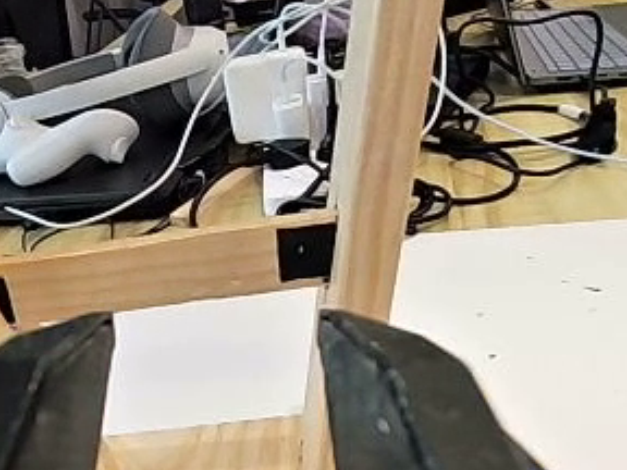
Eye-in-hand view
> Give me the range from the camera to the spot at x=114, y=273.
About 0.215m.
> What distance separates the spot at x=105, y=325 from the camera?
About 0.090m.
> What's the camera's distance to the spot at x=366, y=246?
About 0.206m.
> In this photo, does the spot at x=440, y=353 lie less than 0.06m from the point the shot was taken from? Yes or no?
No.
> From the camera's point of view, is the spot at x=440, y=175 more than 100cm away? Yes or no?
No.
